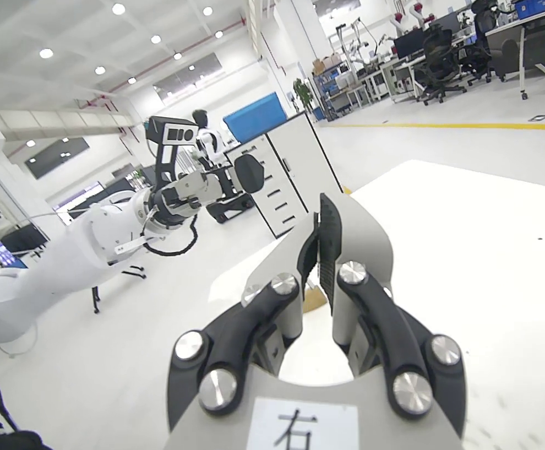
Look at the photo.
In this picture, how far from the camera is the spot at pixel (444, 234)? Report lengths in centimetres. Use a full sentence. The camera is separated from the spot at pixel (444, 234) by 35.1 centimetres.
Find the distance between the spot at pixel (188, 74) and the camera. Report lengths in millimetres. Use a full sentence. From the lens, the spot at pixel (188, 74) is about 6172 millimetres away.
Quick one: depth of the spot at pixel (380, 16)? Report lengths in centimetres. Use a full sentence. From the lens, the spot at pixel (380, 16) is about 560.5 centimetres away.
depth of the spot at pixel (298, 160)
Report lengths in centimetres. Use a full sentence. The spot at pixel (298, 160) is at a depth of 230.7 centimetres.
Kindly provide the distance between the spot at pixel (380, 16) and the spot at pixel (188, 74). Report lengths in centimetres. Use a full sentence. The straight-line distance between the spot at pixel (380, 16) and the spot at pixel (188, 74) is 481.7 centimetres.
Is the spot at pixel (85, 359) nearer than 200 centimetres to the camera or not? no
